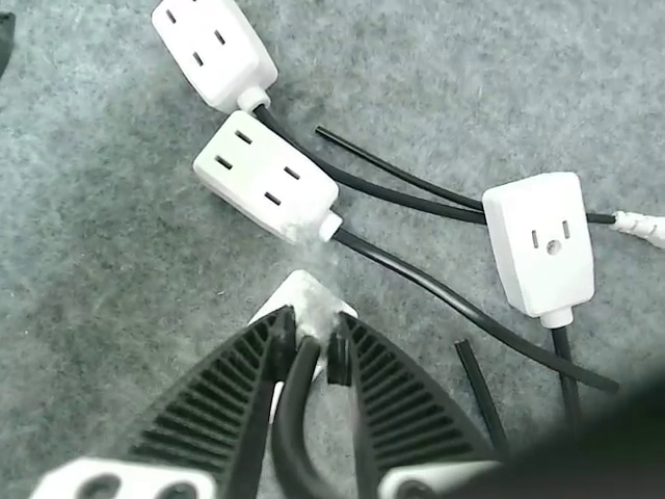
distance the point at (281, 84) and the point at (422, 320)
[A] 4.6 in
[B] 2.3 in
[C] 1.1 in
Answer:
A
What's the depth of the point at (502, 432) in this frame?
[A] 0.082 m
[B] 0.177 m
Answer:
B
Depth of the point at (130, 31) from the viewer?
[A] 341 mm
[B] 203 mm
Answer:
B
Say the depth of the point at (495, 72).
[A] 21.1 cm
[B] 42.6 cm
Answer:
A
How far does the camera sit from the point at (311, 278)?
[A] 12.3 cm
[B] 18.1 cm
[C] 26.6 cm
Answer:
B
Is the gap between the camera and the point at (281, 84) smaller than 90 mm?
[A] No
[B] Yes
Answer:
A
